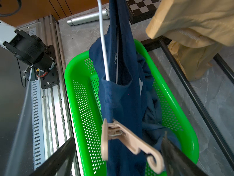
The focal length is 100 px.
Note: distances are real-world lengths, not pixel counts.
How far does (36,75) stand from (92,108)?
0.296 m

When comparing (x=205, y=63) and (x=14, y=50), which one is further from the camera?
(x=14, y=50)

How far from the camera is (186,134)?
23.7cm

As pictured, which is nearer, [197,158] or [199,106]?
[197,158]

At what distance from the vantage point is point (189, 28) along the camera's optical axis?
5.09 inches

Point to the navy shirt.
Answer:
[120, 98]

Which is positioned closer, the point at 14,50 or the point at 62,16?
the point at 14,50

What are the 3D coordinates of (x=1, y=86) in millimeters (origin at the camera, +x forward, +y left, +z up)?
(431, 499, 4)

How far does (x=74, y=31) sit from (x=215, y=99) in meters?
0.652

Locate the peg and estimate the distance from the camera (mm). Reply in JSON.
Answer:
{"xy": [117, 132], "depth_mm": 103}

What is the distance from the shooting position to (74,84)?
0.316 metres

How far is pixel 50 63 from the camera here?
0.412 meters

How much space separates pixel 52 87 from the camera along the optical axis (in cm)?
41.6

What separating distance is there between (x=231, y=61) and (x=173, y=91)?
0.260 metres

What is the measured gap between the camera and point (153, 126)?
9.96 inches

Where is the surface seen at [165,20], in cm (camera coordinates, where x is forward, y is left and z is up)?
(9.7, -4.9, 6.3)

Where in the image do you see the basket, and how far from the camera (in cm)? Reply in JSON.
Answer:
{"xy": [69, 76], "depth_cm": 30.8}

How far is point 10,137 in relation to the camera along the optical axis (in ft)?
1.189

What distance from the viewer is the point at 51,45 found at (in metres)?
0.467

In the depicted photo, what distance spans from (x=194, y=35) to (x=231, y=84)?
14.62 inches
